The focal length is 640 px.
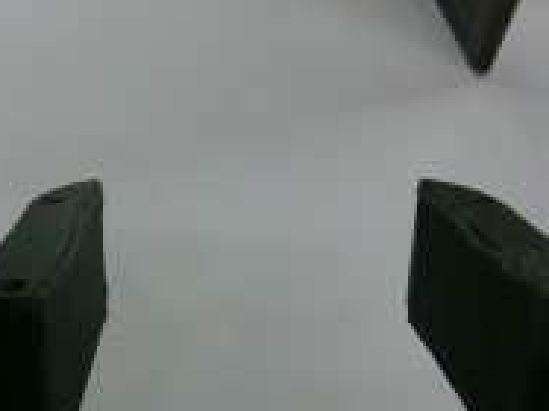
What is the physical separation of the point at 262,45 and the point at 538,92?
113 millimetres

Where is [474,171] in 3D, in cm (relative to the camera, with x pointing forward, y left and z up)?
(21.9, -6.5, 1.1)

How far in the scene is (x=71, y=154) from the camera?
18.3 cm

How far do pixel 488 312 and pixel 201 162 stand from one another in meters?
0.121

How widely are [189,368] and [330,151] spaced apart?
0.092 metres

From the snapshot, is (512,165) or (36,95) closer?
(36,95)

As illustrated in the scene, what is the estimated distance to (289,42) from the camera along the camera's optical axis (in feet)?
0.825

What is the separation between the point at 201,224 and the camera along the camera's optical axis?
0.178m

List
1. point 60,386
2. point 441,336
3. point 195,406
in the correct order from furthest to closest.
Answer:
point 195,406 > point 441,336 > point 60,386

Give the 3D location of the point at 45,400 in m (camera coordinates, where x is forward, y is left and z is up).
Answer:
(0.071, 0.026, -0.022)

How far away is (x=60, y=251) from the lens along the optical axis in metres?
0.078

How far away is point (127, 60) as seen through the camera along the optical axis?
0.724 ft

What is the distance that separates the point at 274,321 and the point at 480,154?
107 mm

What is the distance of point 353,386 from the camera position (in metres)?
0.155

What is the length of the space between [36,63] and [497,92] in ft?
0.576

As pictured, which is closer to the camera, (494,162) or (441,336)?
(441,336)

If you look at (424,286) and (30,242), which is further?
(424,286)

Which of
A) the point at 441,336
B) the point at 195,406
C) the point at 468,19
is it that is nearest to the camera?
the point at 441,336

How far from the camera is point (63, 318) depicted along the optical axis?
7.5cm

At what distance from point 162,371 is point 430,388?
0.211 ft

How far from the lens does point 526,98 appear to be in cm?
26.0

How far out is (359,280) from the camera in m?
0.177

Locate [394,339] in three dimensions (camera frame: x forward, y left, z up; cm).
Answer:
(16.7, -3.0, -3.4)
